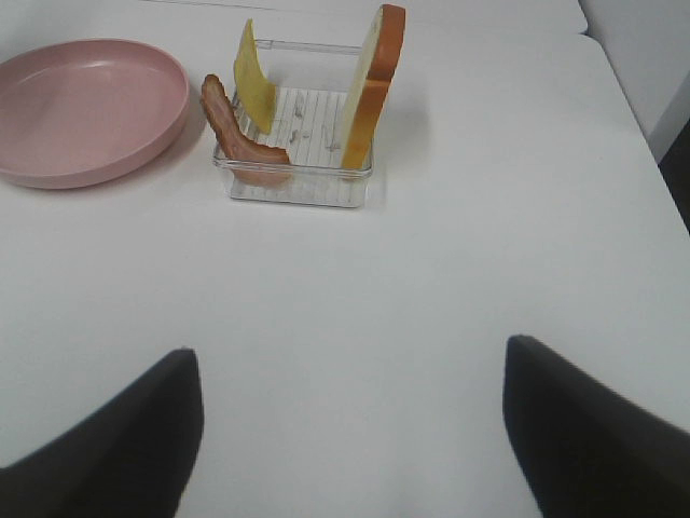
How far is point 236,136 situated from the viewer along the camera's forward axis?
460 mm

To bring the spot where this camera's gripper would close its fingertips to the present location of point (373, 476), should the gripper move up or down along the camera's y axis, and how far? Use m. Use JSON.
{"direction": "down", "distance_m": 0.115}

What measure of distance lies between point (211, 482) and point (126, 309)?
5.76 inches

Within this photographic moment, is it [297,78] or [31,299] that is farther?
[297,78]

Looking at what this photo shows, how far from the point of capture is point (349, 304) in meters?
0.413

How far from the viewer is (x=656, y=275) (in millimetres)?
443

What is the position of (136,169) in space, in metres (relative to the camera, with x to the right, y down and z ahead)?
(-0.192, -0.063, 0.498)

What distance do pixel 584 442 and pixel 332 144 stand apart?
46.7cm

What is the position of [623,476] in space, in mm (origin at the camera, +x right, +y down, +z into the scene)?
(38, 33, 75)

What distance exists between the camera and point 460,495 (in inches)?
12.96

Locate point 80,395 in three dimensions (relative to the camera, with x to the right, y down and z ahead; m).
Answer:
(-0.175, 0.104, 0.360)

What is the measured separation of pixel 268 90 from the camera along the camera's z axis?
563 mm

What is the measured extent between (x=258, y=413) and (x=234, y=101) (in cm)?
28.0

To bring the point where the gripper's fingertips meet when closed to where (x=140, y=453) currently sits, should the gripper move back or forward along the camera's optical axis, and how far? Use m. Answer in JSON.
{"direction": "back", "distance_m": 0.033}

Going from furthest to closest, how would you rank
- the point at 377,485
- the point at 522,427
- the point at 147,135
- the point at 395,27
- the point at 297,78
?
the point at 297,78
the point at 147,135
the point at 395,27
the point at 377,485
the point at 522,427

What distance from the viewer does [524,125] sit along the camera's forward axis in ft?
1.837

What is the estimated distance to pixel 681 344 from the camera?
0.403 meters

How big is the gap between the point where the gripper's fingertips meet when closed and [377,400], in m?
0.258

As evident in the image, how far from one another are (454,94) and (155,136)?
0.315 meters

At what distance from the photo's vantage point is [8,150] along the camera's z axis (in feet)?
1.643

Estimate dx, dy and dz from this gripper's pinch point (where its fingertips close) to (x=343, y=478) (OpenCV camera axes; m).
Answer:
(-0.001, 0.116, 0.212)

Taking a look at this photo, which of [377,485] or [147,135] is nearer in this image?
[377,485]

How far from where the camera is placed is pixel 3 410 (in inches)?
13.87

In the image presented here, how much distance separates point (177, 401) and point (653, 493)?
0.258 feet

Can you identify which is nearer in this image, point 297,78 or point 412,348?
point 412,348

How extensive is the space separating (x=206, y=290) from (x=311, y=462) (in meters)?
0.153

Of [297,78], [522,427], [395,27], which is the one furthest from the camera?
[297,78]
